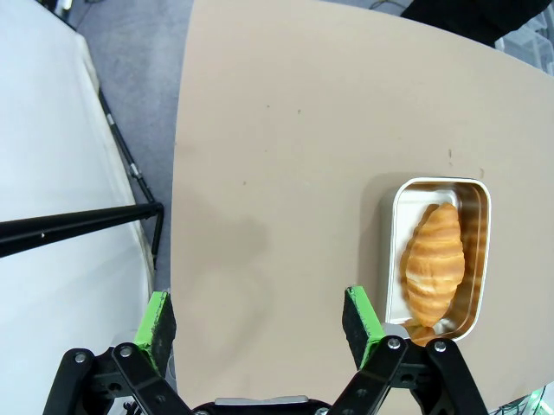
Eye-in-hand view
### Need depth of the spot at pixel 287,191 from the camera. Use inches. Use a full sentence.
The distance from the camera to the spot at pixel 287,191 is 13 inches.

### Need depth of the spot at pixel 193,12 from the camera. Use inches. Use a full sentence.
The distance from the camera to the spot at pixel 193,12 is 12 inches.

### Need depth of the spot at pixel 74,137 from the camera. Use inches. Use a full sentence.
The distance from the camera to the spot at pixel 74,137 is 34 inches.

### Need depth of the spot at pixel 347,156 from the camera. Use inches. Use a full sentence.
The distance from the camera to the spot at pixel 347,156 is 13 inches.

